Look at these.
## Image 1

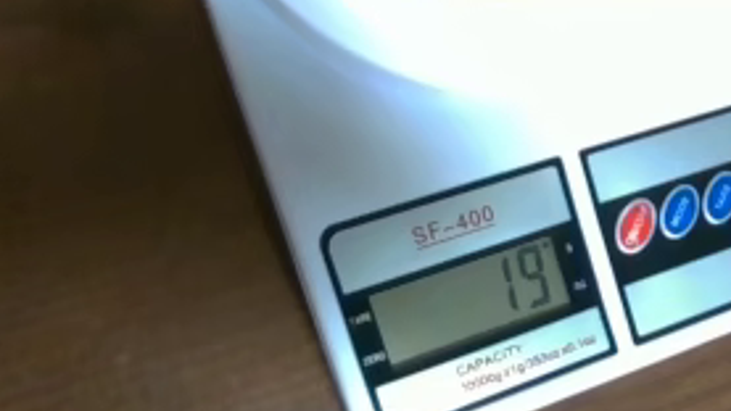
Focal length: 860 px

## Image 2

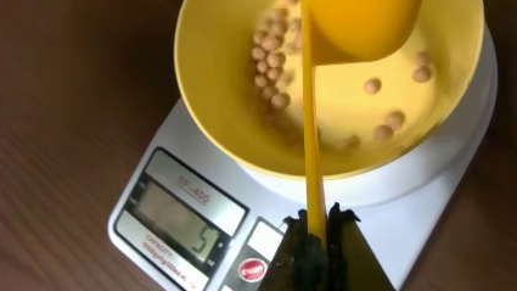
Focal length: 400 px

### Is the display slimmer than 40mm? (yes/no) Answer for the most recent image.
Yes.

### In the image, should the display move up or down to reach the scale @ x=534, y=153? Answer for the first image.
Up.

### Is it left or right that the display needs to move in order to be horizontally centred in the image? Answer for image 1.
Left.

